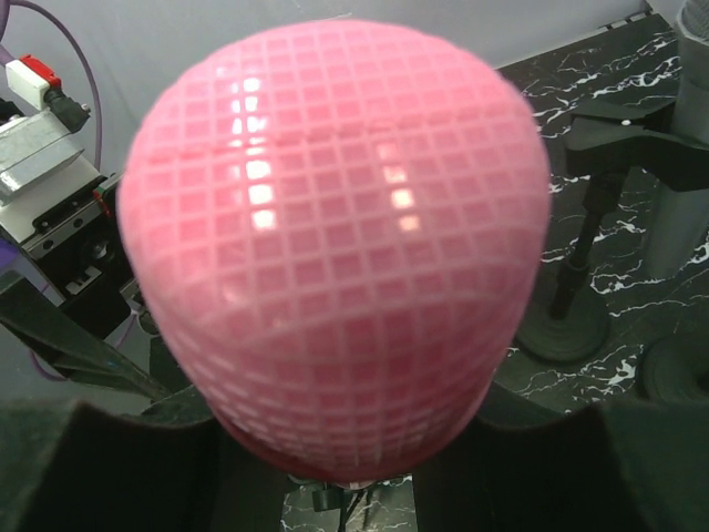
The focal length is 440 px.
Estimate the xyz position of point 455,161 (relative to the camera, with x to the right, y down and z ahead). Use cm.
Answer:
(1.3, -1.4, 5.5)

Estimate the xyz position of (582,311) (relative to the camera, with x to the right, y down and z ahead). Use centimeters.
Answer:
(25.3, 4.6, 48.0)

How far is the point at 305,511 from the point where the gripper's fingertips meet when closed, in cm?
41.8

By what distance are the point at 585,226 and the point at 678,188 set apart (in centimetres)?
8.9

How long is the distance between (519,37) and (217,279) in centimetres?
81.4

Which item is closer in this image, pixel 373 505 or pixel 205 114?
pixel 205 114

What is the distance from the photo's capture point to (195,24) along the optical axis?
0.60 meters

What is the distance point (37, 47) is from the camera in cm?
59.7

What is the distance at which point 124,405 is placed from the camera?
23.45 inches

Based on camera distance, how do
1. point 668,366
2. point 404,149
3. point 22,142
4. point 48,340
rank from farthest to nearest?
1. point 668,366
2. point 48,340
3. point 22,142
4. point 404,149

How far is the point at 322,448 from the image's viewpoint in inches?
2.57

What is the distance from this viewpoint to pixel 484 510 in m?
0.06

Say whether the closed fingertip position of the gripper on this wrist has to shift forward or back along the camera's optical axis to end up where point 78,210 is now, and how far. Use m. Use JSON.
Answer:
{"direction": "forward", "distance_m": 0.107}

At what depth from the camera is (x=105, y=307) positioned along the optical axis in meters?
0.29

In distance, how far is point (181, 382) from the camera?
1.946 feet

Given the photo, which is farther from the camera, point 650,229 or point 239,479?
point 650,229

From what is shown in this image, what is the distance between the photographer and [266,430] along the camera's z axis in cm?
6.3

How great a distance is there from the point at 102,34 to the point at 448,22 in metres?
0.50

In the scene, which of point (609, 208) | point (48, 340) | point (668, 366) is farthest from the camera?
point (668, 366)

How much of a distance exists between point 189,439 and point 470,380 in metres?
0.04

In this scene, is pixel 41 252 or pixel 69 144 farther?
pixel 41 252

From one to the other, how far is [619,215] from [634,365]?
0.617ft

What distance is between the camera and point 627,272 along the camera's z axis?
502mm

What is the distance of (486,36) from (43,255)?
2.305 feet

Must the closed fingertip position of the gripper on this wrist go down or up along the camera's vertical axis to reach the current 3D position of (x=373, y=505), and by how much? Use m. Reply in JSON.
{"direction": "down", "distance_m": 0.234}

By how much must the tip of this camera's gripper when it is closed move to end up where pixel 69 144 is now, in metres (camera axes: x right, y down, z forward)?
(-0.140, -0.082, 0.064)

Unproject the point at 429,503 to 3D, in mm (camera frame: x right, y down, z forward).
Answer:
(15, 47, 88)
